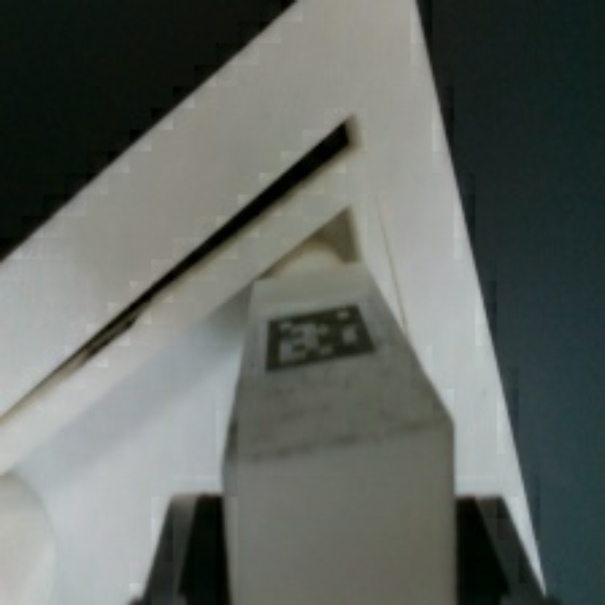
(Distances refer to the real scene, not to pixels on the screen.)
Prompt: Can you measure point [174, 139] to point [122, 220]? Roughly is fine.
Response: 2 centimetres

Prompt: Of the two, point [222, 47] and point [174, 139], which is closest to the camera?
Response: point [174, 139]

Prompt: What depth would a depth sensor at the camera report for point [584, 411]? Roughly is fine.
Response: 16 centimetres

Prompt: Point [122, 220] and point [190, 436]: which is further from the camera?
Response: point [190, 436]

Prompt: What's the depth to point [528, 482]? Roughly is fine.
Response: 16 centimetres

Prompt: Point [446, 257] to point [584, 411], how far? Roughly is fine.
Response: 8 centimetres

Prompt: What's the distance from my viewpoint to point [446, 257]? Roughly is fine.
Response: 12 centimetres

